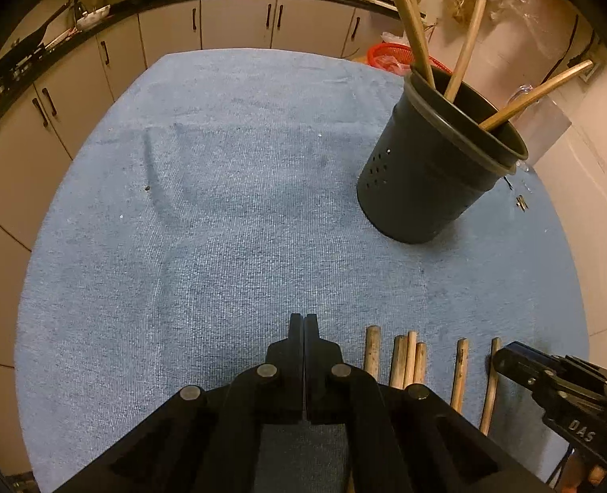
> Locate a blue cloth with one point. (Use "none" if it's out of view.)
(x=225, y=190)
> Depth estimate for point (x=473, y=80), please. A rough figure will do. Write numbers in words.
Fifty-five centimetres
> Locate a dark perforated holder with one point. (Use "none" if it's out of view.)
(x=437, y=159)
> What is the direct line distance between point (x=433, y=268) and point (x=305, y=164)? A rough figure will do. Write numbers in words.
Twelve centimetres
